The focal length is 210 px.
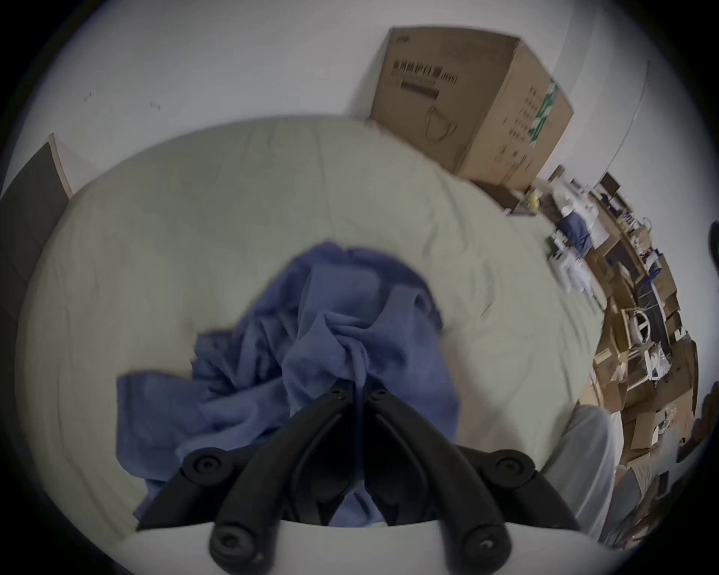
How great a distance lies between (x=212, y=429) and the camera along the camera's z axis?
11.8 cm

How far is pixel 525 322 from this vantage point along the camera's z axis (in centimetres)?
26.5

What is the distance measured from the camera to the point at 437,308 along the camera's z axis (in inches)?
9.32

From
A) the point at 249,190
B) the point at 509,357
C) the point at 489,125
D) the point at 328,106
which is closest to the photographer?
the point at 509,357

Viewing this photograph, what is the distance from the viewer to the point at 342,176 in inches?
14.62

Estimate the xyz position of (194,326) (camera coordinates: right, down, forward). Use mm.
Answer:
(-165, 38, 169)

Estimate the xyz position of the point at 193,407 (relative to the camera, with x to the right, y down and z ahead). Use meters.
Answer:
(-0.137, 0.098, 0.122)

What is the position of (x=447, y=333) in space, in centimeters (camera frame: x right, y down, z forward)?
(9.9, 5.1, 22.5)

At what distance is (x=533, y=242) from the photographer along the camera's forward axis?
16.60 inches

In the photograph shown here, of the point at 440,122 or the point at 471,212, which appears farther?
the point at 440,122

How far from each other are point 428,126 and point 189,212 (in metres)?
0.70

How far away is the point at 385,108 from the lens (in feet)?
2.25

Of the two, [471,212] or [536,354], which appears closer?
[536,354]

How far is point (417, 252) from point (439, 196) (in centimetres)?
20.7

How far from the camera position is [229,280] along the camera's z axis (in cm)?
20.6

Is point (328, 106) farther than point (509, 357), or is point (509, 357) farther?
point (328, 106)

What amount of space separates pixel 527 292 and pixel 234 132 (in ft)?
2.85

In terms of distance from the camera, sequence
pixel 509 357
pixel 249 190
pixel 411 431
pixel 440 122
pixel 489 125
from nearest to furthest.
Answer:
pixel 411 431 → pixel 509 357 → pixel 249 190 → pixel 489 125 → pixel 440 122

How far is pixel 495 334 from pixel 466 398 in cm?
10.3

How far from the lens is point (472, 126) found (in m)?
0.41

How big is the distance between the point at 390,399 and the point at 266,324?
0.13m

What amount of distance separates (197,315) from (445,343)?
0.27m

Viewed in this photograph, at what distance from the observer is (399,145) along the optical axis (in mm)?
571
